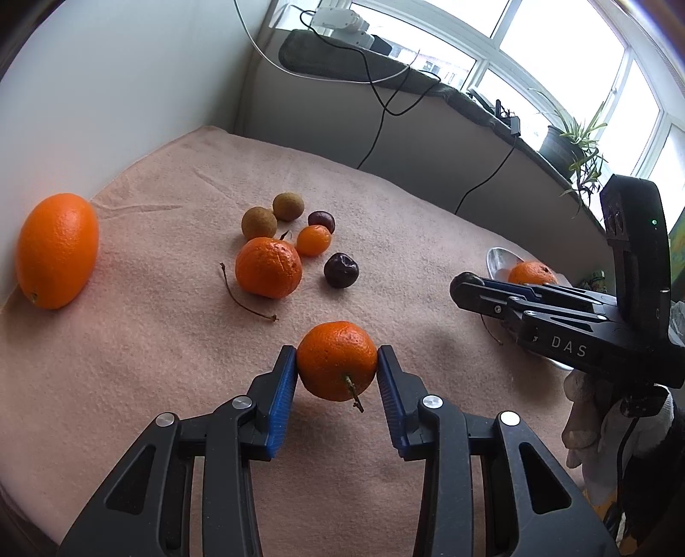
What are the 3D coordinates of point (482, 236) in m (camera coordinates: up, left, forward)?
(0.078, -0.234, 0.374)

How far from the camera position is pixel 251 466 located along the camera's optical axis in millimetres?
94

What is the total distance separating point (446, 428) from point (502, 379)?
16.4 centimetres

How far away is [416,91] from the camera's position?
36.1cm

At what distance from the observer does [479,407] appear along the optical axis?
0.510 feet

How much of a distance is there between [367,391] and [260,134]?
19.46 inches

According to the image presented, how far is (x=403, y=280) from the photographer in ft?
0.73

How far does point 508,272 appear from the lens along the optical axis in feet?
0.94

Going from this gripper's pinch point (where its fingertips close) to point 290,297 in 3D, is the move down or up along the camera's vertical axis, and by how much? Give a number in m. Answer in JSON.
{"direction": "up", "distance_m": 0.027}

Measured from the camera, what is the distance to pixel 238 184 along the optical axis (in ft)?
0.77

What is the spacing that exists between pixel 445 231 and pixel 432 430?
0.991ft

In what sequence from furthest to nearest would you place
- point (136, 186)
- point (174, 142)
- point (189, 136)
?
point (189, 136)
point (174, 142)
point (136, 186)

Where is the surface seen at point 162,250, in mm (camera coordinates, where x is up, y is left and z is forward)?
(24, 122, 153)

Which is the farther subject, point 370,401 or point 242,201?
point 242,201

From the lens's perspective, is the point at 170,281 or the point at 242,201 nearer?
the point at 170,281

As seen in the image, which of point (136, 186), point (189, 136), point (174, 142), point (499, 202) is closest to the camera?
point (136, 186)

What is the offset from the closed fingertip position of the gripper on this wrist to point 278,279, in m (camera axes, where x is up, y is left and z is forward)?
(0.037, 0.033, 0.015)

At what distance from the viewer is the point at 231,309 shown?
14.6cm

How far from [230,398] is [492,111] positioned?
32.70 inches

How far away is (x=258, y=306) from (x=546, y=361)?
30.1 cm

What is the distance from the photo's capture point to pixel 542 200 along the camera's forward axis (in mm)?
481

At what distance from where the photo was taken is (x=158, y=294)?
13.2cm

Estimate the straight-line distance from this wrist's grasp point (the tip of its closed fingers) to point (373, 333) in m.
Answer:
0.05

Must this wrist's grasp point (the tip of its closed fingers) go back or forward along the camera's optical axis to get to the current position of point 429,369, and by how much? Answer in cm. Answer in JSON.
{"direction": "forward", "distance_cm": 3.4}

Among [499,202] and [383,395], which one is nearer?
[383,395]

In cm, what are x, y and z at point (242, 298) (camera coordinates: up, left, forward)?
(-0.8, 5.8, 15.3)

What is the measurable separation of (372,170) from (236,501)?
521 mm
